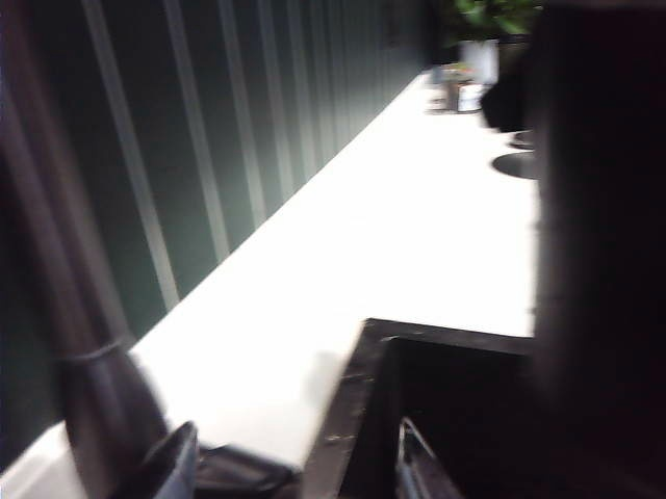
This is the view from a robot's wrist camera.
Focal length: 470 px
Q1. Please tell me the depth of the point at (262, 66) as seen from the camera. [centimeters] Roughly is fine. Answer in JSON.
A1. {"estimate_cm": 47}

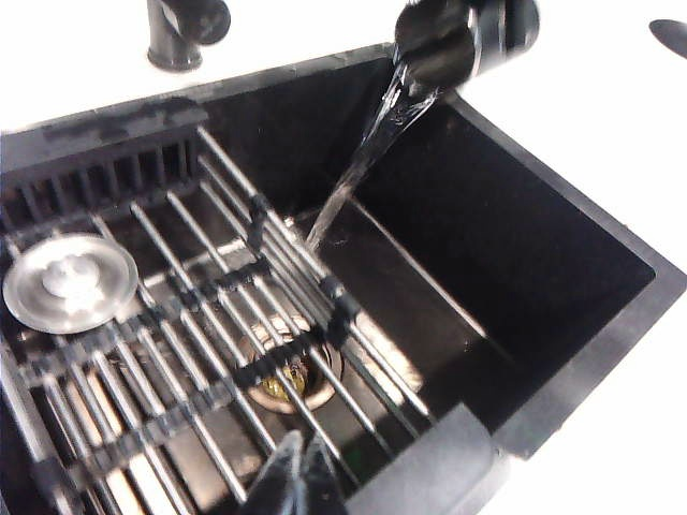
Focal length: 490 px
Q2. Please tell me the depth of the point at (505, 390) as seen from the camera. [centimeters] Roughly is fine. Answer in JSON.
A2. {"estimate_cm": 54}

